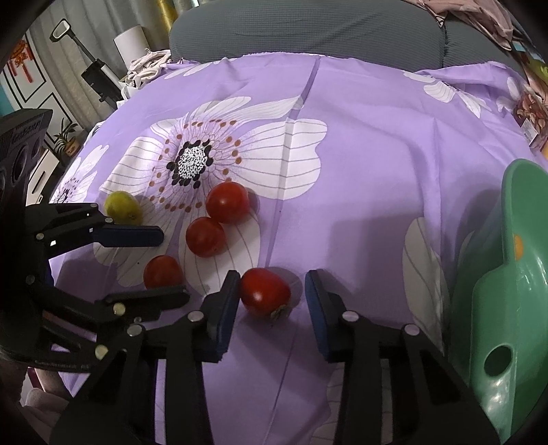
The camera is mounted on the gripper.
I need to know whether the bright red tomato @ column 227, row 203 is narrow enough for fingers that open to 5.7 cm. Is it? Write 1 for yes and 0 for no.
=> 1
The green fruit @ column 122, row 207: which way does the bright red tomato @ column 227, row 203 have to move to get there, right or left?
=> left
